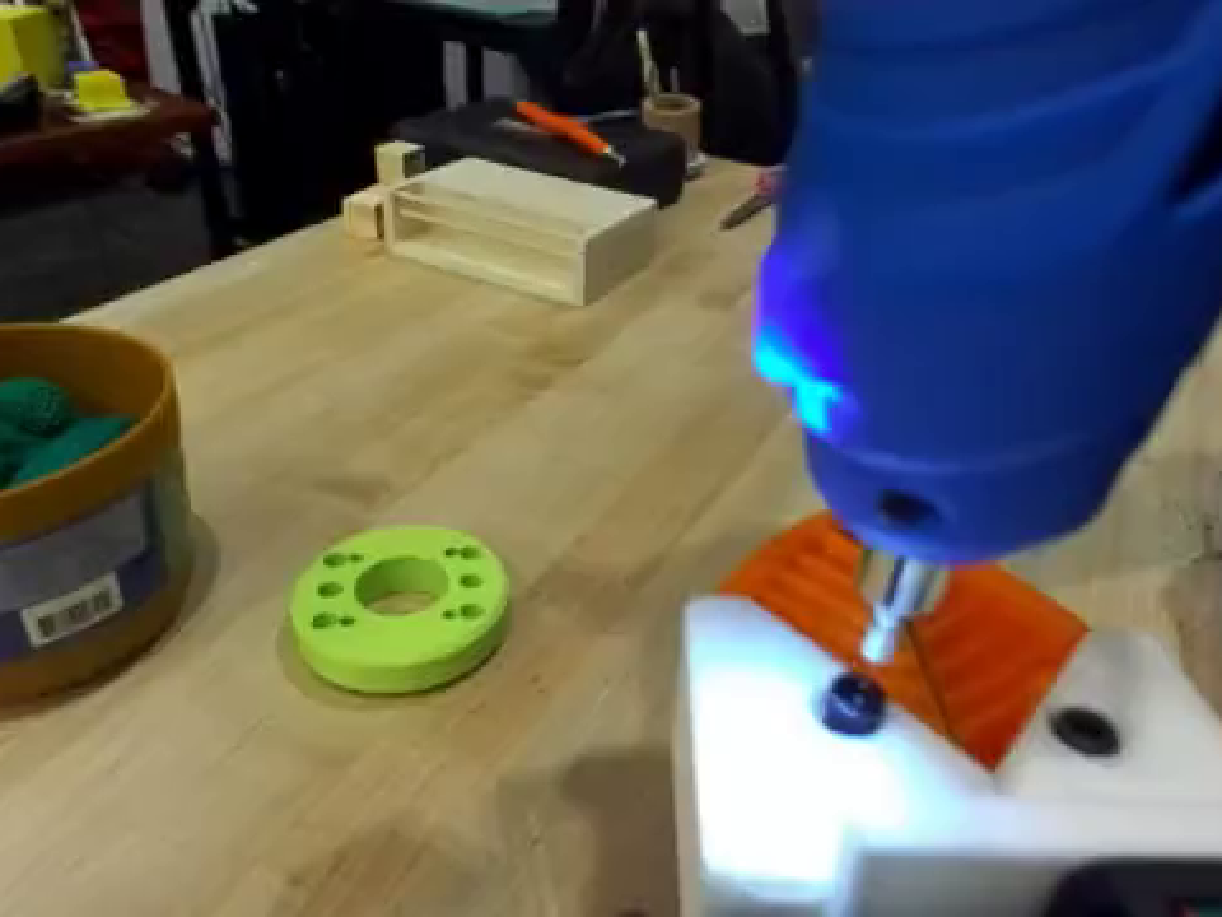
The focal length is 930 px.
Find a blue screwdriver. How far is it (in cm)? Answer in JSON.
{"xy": [1032, 230], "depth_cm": 9.5}
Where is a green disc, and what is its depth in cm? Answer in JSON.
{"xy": [398, 607], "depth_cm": 39.9}
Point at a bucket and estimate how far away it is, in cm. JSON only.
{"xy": [11, 551], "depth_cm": 30.4}
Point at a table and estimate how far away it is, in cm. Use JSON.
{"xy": [472, 383], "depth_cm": 57.2}
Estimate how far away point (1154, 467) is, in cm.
54.3
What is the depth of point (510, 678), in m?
0.37
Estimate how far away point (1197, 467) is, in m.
0.55
